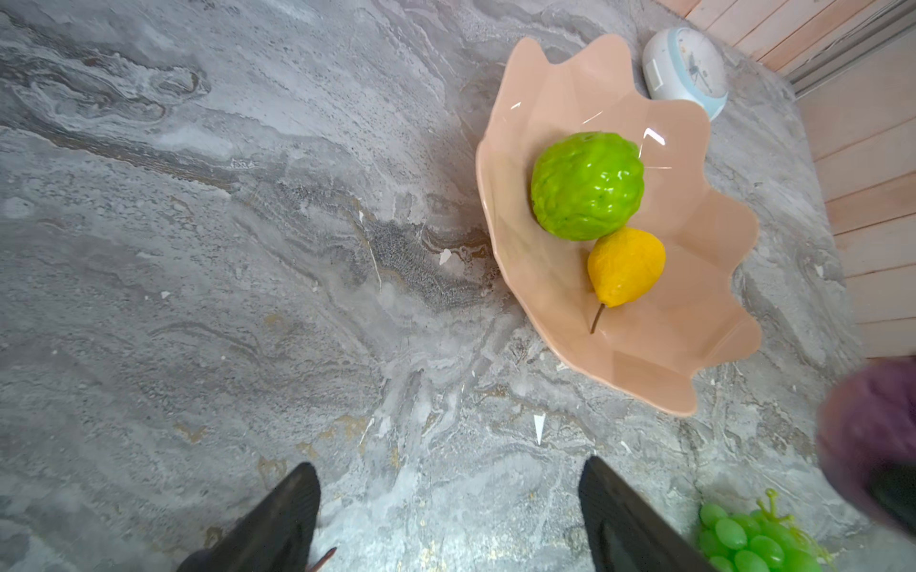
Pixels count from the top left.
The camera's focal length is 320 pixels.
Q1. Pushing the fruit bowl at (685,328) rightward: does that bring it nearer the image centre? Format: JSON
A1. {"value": "no"}

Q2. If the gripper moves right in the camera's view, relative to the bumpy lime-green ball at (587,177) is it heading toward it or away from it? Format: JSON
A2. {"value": "toward it"}

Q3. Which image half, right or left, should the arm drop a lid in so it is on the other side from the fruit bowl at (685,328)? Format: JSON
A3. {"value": "left"}

